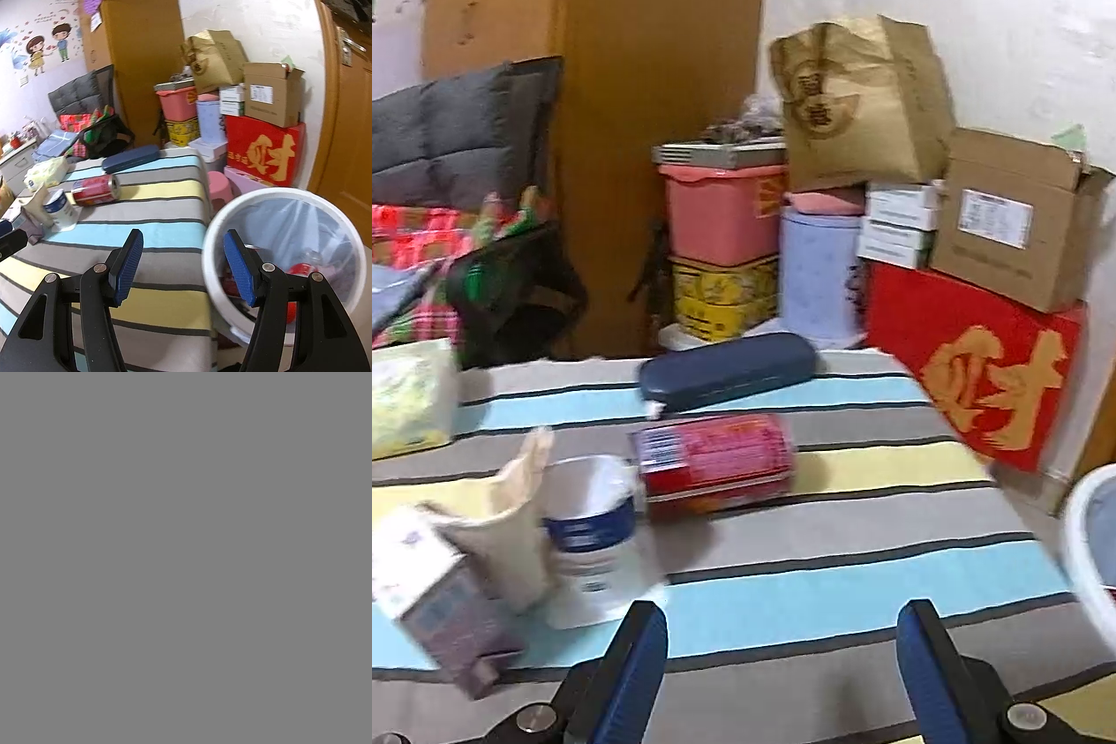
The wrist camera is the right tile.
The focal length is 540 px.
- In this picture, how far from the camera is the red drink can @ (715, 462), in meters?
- 0.273m
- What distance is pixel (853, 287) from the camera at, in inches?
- 40.2in
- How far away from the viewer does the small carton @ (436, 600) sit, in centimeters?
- 15.9cm
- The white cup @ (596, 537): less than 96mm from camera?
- No
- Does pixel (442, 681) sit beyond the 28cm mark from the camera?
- No
